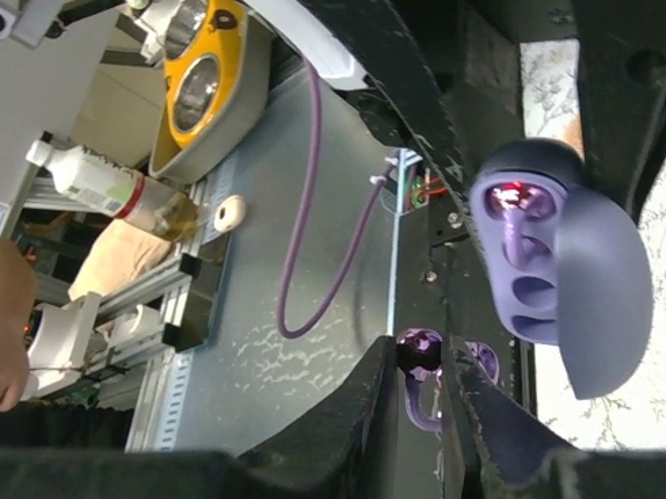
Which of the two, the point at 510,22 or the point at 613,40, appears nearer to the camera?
the point at 613,40

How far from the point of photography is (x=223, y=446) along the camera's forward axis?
2.102 ft

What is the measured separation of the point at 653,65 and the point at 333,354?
48.4 centimetres

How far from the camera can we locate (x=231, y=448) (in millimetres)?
632

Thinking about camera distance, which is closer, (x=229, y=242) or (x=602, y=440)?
(x=602, y=440)

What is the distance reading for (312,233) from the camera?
0.683 m

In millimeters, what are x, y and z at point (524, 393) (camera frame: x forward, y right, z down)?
(400, 136, 103)

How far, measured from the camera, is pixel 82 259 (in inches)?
99.19

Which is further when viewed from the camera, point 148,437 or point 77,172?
point 77,172

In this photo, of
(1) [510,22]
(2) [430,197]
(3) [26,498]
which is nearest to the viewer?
(3) [26,498]

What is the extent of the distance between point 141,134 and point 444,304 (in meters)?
2.673

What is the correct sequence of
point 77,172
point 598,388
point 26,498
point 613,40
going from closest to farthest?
1. point 26,498
2. point 613,40
3. point 598,388
4. point 77,172

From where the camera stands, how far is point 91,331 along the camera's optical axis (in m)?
0.999

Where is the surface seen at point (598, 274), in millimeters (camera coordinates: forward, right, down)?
(119, 57, 5)

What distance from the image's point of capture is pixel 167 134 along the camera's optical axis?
103.2cm

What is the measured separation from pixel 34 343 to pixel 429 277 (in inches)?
28.45

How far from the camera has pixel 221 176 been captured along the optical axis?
934mm

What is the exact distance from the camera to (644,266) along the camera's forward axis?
4.77 inches

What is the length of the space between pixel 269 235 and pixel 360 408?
66.9cm

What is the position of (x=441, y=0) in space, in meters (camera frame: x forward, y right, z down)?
(0.140, 0.026, -0.059)

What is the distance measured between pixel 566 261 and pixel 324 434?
0.068 metres

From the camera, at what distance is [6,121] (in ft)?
7.384

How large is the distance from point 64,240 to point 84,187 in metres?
1.856
